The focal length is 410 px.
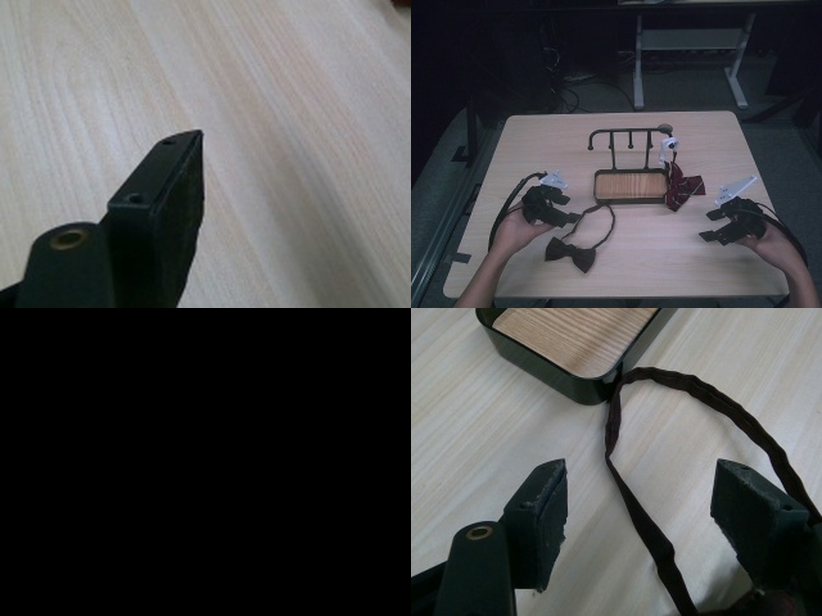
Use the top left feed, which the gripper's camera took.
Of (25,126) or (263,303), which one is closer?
(263,303)

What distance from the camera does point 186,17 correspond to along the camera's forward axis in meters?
0.179

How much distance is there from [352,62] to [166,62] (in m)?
0.078

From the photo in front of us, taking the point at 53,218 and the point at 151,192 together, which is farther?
the point at 53,218

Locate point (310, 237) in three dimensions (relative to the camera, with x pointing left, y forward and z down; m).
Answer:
(-0.039, 0.147, 0.031)

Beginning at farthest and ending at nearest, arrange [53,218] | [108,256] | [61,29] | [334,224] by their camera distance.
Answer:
[61,29] → [53,218] → [334,224] → [108,256]

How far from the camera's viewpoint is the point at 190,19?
178 millimetres

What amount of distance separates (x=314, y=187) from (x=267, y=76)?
4.9 cm

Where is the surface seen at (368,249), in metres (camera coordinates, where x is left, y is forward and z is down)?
(-0.059, 0.140, 0.034)

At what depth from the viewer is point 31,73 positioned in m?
0.192

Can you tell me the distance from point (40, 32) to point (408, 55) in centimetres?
16.2

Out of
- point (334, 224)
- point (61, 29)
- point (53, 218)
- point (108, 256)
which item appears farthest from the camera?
point (61, 29)

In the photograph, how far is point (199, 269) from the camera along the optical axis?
0.508ft

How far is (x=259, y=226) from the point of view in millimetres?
152

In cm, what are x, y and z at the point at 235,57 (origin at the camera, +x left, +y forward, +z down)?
(-1.3, 16.9, -4.1)

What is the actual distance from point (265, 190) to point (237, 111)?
34 millimetres

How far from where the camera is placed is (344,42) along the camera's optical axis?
15.9cm

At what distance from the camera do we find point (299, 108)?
0.158m

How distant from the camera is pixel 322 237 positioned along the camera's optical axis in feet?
0.478

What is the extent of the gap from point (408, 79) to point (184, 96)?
0.091 meters

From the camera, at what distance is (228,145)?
0.162 metres

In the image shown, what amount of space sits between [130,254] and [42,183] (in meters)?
0.118

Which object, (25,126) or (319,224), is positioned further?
(25,126)
